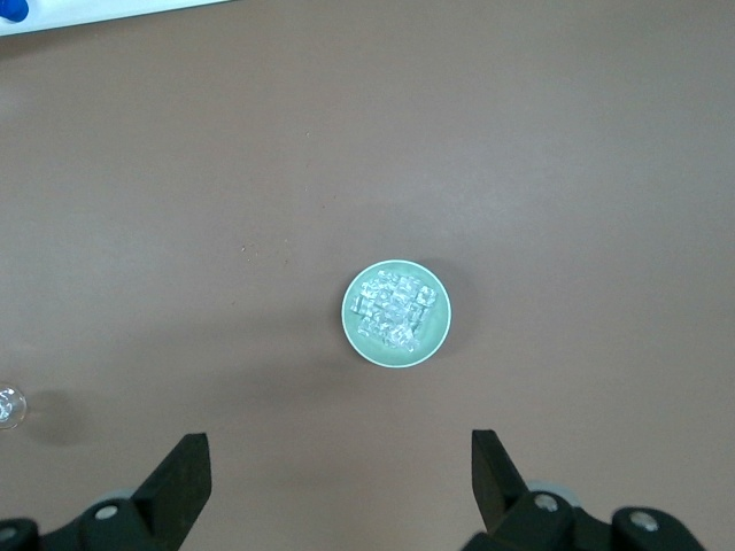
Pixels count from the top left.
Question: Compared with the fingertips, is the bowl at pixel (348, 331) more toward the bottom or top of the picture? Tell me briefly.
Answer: The bowl at pixel (348, 331) is nearer the top of the picture than the fingertips.

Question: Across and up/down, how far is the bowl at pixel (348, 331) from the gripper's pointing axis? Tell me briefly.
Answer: Move 1.3 centimeters to the left and 5.6 centimeters down.

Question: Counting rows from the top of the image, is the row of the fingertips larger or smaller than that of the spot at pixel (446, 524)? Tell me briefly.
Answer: The row number is smaller for the fingertips.

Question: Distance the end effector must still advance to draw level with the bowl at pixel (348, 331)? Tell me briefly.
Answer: The bowl at pixel (348, 331): 40.1 centimeters.

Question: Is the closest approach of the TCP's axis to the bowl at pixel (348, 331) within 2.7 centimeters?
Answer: no

